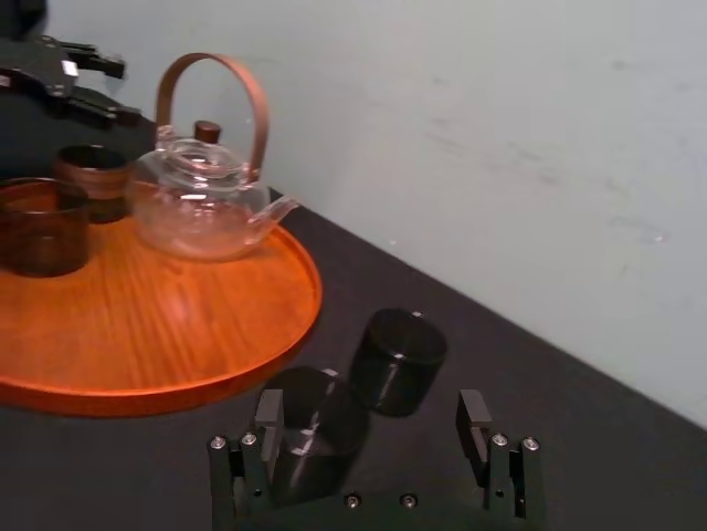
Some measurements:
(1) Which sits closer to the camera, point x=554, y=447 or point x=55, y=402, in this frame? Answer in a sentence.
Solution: Of the two, point x=554, y=447 and point x=55, y=402, the one nearest the camera is point x=55, y=402.
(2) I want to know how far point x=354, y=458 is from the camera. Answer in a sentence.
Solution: Looking through the camera, point x=354, y=458 is about 24 centimetres away.
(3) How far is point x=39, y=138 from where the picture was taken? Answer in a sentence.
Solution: In camera coordinates, point x=39, y=138 has a depth of 58 centimetres.
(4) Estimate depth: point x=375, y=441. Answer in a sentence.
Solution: The estimated depth of point x=375, y=441 from the camera is 31 centimetres.
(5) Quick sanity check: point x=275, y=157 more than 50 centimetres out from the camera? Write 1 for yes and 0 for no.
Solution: 1
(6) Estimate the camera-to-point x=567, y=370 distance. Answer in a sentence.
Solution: In camera coordinates, point x=567, y=370 has a depth of 46 centimetres.
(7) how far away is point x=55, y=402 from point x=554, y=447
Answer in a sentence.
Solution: A straight line from point x=554, y=447 to point x=55, y=402 would be 36 centimetres long.
